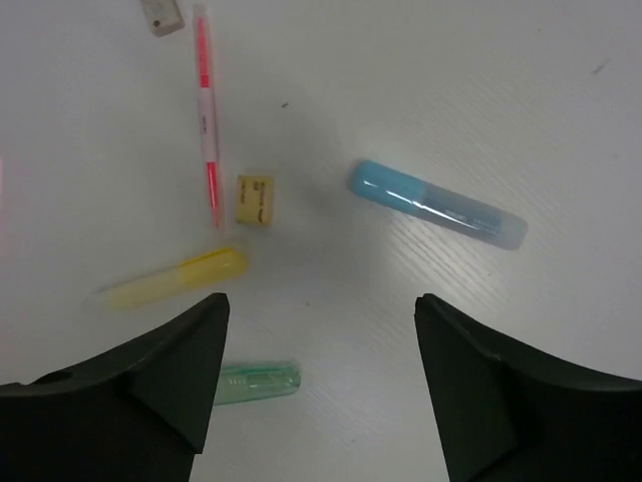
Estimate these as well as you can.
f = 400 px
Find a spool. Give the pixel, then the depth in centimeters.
no spool in this image

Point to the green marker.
[257, 383]

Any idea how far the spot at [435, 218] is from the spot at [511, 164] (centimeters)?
6.2

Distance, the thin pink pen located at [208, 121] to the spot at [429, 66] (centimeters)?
15.1

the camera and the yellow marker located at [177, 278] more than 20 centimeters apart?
yes

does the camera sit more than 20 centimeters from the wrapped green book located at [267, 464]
not visible

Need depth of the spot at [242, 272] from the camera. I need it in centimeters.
27.6

